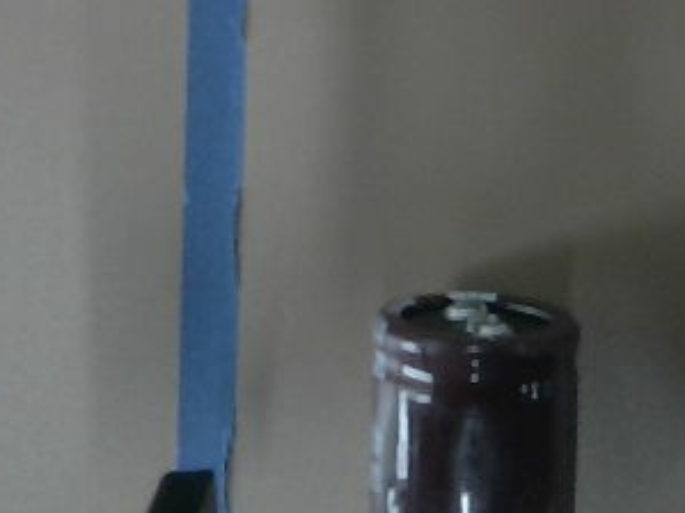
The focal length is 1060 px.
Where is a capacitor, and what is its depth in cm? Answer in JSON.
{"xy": [475, 367], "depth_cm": 14.6}
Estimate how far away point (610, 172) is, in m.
0.17
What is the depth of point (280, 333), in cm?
17.7
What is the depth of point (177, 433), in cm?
18.0
